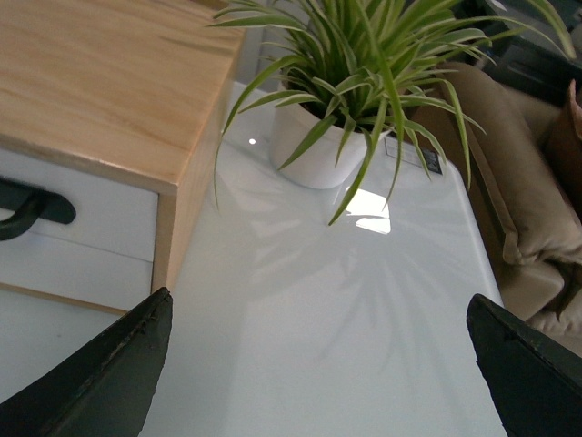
Prompt: how far away is point [139, 269] from the camera in this shot
Response: Around 28.1 cm.

Prompt: how far away is point [28, 182] from the camera in this shot
Response: Around 22.1 cm.

Prompt: how far away is point [188, 297] from the camera in this shot
Response: Around 40.5 cm.

Prompt: how far away is point [26, 130] from the camera in this shot
Response: Around 20.3 cm.

